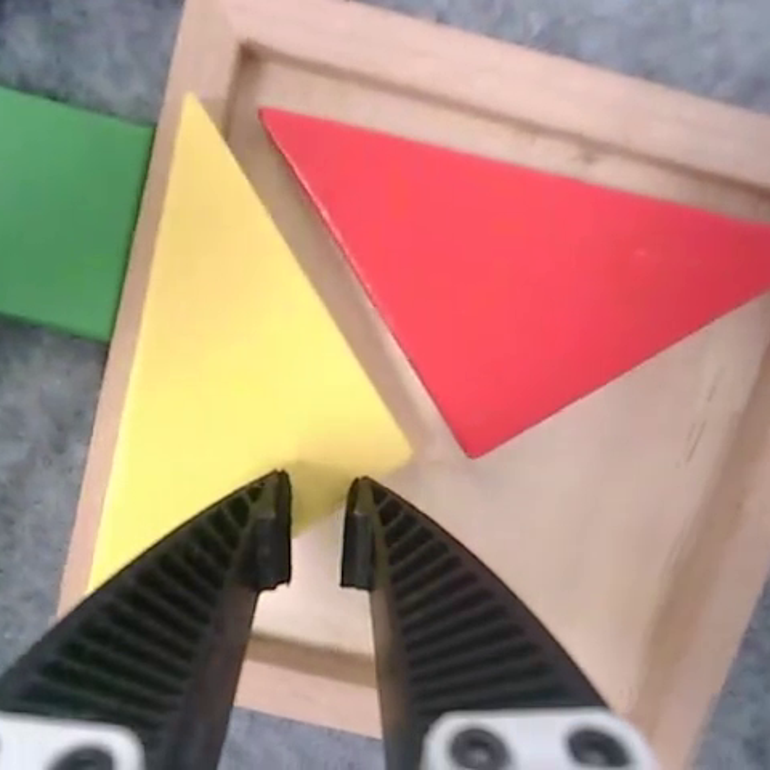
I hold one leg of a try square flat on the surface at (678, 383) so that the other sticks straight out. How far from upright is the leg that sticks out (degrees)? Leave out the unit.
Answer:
0
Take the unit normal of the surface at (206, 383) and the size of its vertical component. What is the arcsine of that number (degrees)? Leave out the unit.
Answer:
88
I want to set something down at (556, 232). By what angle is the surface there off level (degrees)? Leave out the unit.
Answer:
2
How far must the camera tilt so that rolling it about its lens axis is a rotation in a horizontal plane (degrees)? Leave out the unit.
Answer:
11
